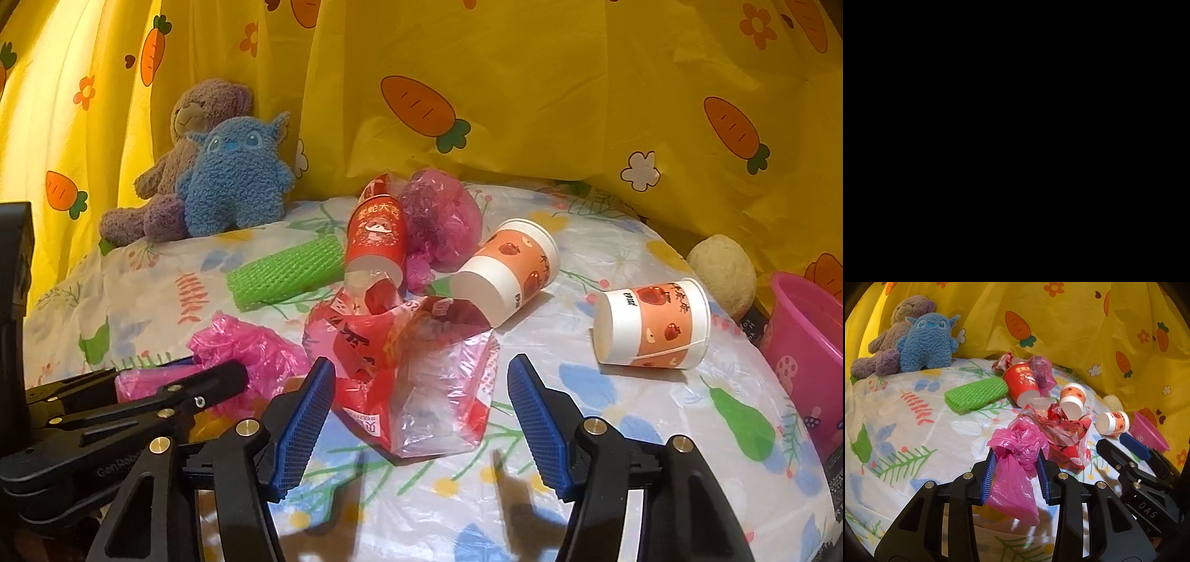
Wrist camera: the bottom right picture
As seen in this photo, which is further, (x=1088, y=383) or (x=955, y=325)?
(x=1088, y=383)

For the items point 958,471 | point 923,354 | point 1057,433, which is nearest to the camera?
point 958,471

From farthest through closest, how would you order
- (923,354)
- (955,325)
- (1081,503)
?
(955,325) → (923,354) → (1081,503)

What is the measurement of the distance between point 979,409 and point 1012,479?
0.164m

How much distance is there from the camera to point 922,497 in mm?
50

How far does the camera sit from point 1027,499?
8.4cm

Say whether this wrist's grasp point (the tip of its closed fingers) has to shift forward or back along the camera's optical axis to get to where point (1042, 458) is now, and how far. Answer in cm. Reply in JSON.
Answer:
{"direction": "back", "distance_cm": 3.1}

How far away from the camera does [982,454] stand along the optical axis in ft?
0.531

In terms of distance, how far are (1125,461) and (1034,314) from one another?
51.4 centimetres

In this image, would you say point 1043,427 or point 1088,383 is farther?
point 1088,383

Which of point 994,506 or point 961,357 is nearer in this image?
point 994,506

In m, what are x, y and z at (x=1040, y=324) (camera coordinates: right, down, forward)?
(0.093, -0.352, 0.391)

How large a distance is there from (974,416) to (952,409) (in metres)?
0.044

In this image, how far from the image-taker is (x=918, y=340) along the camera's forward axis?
0.756 ft

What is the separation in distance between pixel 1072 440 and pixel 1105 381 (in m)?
0.552

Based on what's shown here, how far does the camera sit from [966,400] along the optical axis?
0.205 meters

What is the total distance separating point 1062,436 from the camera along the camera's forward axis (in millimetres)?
156

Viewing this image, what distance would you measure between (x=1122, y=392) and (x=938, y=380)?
861mm

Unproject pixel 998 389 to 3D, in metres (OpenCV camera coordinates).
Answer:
(-0.033, -0.059, 0.252)

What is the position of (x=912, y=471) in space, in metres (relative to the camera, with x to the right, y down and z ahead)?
(-0.120, 0.060, 0.108)

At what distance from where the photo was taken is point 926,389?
23.6cm

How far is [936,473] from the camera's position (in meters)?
0.120

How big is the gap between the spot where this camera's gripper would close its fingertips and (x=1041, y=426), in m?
0.063

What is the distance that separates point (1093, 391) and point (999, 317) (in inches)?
18.71

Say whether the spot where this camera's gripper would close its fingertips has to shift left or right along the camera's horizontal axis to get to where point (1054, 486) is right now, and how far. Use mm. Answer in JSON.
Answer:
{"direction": "right", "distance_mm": 24}

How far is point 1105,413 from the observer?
0.848 feet

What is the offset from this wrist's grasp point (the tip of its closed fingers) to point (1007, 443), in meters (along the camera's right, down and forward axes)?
(-0.006, -0.015, -0.023)
